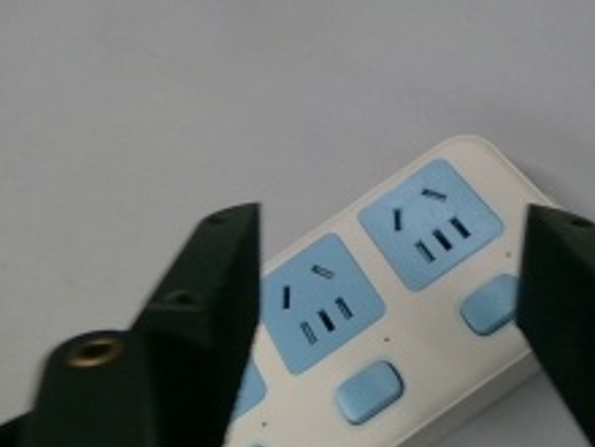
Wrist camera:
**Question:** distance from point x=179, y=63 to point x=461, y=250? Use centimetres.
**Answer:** 19.0 centimetres

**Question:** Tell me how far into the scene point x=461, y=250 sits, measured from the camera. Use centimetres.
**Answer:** 16.8 centimetres

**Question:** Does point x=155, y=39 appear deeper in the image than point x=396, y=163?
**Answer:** yes

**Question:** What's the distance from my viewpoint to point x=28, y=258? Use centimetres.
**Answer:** 27.6 centimetres

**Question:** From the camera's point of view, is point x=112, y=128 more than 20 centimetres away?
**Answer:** yes

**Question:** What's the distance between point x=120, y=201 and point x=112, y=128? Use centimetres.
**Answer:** 4.6 centimetres

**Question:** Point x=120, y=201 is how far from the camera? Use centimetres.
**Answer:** 27.0 centimetres

